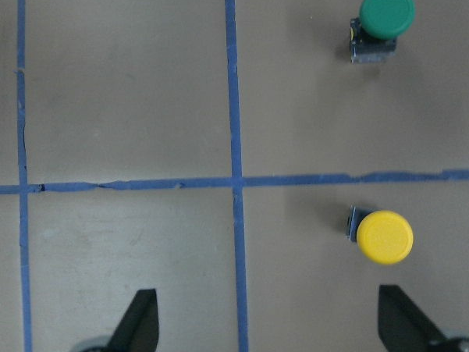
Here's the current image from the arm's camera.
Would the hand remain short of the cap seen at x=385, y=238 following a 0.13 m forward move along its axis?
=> no
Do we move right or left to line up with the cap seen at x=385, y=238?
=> right
